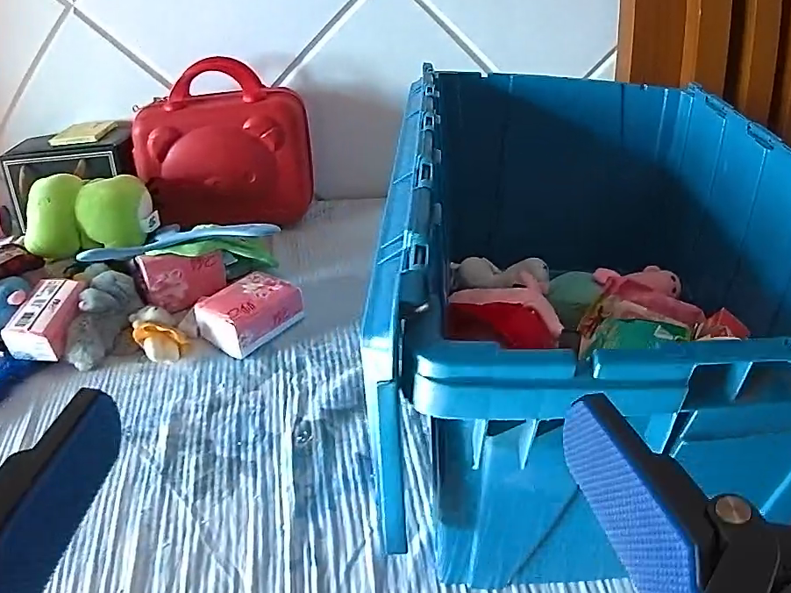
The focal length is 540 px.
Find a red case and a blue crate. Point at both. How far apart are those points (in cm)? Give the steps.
Red case: at (218, 159), depth: about 84.7 cm
Blue crate: at (511, 167), depth: about 72.8 cm
Gap in the image plane: about 43.6 cm
Depth gap = 84.7 - 72.8 = 11.9 cm
Distance = sqrt(gap in the image plane^2 + depth gap^2) = sqrt(43.6^2 + 11.9^2) = 45.2 cm
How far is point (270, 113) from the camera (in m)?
0.841
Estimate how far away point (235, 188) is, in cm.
87.0
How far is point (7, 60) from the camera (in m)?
0.920
